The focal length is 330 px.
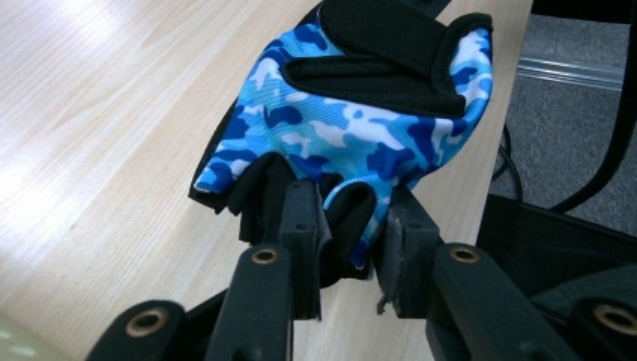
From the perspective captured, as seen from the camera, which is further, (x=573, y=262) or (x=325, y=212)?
(x=573, y=262)

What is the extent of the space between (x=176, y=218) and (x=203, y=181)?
3.18 inches

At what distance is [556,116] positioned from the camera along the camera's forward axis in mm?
823

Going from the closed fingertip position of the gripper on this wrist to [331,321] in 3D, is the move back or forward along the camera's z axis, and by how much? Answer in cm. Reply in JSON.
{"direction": "forward", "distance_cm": 2.0}

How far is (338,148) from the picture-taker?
8.8 cm

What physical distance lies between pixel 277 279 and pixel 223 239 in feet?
0.343

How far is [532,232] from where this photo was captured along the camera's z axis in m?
0.302

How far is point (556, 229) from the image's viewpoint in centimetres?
30.3

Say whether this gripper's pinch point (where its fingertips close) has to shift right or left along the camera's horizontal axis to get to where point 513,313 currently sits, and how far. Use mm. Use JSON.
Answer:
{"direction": "right", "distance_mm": 21}

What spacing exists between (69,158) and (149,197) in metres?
0.068

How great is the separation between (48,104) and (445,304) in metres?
0.278

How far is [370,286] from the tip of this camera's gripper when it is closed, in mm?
47

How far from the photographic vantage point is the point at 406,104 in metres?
0.083

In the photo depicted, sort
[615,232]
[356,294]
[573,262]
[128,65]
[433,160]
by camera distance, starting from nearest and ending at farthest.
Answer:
1. [433,160]
2. [356,294]
3. [573,262]
4. [128,65]
5. [615,232]

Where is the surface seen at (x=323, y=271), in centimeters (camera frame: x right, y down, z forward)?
(0.1, 2.3, 8.5)

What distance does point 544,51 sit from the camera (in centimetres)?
89.6

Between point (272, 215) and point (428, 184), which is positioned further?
point (428, 184)

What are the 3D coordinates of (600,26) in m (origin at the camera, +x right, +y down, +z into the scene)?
(0.795, -0.436, 0.916)

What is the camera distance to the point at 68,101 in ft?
0.737

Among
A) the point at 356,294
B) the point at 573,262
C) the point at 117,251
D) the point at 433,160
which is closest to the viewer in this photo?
the point at 433,160

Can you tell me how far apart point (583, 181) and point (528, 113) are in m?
0.213

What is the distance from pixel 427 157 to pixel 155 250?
5.42 inches

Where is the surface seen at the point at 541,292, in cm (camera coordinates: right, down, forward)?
(14.2, 7.1, 20.6)

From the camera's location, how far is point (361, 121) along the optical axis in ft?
0.269

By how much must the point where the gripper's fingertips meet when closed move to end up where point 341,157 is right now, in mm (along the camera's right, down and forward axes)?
(-3, -14, -24)

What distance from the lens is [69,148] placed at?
201mm

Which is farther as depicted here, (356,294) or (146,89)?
(146,89)
